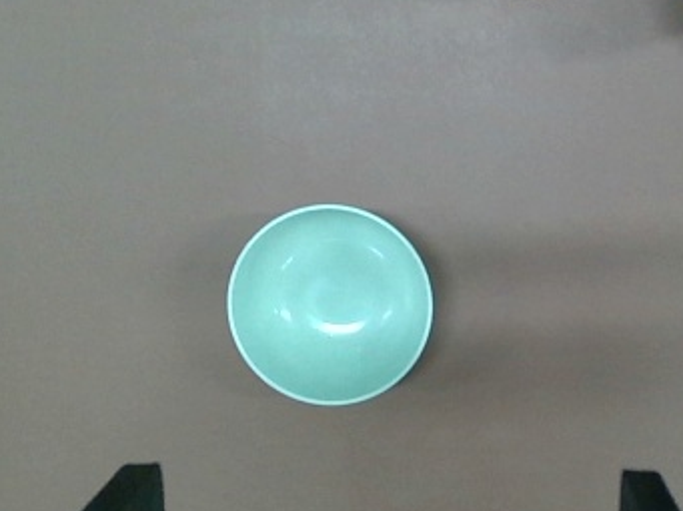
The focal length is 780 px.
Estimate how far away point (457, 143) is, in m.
0.55
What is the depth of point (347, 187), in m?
0.55
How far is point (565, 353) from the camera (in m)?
0.56
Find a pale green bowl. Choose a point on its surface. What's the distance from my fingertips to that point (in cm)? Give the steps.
Where the fingertips would meet: at (398, 486), depth ≈ 16.4 cm
Pale green bowl: at (331, 303), depth ≈ 55.5 cm
Ahead = object depth - fingertip depth = 55.5 - 16.4 = 39.1 cm
Right of the fingertips ≈ -7.4 cm
Down from the fingertips ≈ 1.2 cm
Distance = sqrt(ahead^2 + right^2 + down^2) = sqrt(39.1^2 + (-7.4)^2 + 1.2^2) = 39.8 cm
